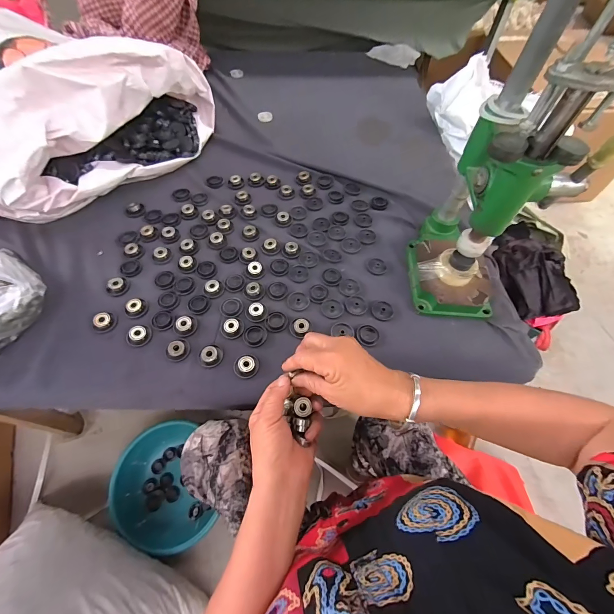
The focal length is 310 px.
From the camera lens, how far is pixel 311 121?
0.736 meters

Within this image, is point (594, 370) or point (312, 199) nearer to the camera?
point (312, 199)

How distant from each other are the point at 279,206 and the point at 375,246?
0.196 m

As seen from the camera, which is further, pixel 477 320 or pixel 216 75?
pixel 216 75

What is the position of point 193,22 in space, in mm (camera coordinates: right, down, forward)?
(-267, -668, 728)

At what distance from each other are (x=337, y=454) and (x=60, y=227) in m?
0.777

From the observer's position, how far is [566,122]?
28.9 centimetres

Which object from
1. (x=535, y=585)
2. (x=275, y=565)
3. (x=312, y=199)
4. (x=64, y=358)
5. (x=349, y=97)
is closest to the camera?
(x=535, y=585)

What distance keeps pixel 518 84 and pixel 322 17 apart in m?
0.725

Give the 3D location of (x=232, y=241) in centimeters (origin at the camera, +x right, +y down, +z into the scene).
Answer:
(-13.0, -11.5, 54.4)

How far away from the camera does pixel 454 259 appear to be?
0.453 meters

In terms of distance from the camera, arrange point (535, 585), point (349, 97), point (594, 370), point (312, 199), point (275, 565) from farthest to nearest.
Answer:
point (594, 370) > point (349, 97) > point (312, 199) > point (275, 565) > point (535, 585)

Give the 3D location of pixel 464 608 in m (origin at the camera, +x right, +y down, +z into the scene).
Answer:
(0.092, 0.176, 0.182)

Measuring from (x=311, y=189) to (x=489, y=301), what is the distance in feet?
1.243

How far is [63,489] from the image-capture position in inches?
29.77

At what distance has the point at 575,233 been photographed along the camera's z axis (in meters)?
1.272

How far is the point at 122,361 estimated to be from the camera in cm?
43.2

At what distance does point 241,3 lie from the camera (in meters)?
0.811

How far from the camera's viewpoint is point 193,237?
548mm

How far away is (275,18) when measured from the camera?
0.841m

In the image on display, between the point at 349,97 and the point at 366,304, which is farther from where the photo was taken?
the point at 349,97

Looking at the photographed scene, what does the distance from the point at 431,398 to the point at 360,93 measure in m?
0.791

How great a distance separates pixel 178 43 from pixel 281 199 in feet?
1.643
